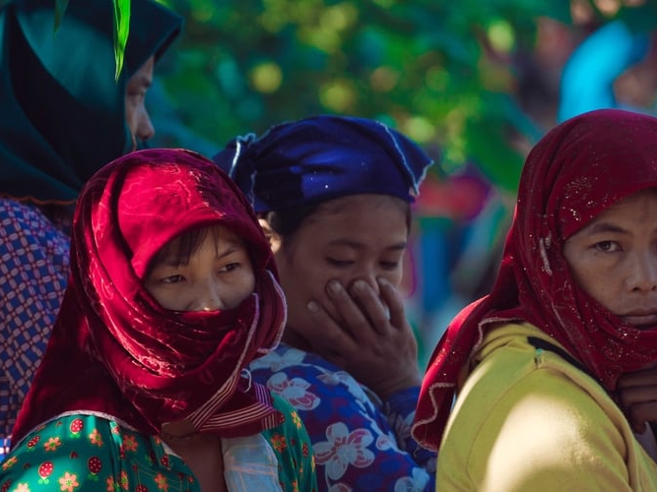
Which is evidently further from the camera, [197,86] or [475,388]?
[197,86]

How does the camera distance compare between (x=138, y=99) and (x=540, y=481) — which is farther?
(x=138, y=99)

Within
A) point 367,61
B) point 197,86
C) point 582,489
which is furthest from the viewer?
point 367,61

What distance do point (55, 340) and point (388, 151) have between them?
6.13ft

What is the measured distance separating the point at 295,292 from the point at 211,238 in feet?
4.66

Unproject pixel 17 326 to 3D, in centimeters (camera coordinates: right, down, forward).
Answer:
(-76, 20, 622)

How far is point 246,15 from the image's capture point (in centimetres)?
1280

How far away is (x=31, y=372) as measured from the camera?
6137 millimetres

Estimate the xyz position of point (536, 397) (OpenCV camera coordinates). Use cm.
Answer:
(41, 30, 501)

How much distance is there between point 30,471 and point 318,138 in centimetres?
224

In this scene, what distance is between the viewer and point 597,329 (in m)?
5.29

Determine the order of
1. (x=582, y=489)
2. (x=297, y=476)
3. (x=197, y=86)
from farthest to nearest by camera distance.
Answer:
(x=197, y=86), (x=297, y=476), (x=582, y=489)

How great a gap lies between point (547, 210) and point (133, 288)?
892 millimetres

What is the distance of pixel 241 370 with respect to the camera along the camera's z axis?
213 inches

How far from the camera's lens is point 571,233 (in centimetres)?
533

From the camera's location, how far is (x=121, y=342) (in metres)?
5.18

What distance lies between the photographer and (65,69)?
282 inches

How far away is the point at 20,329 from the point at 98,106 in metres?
1.08

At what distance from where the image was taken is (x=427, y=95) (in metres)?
14.9

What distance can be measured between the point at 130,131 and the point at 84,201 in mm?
1913

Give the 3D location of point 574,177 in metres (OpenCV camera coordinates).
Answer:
(0.51, -0.14, 5.28)

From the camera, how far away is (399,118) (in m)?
15.8

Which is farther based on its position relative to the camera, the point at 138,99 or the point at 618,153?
the point at 138,99
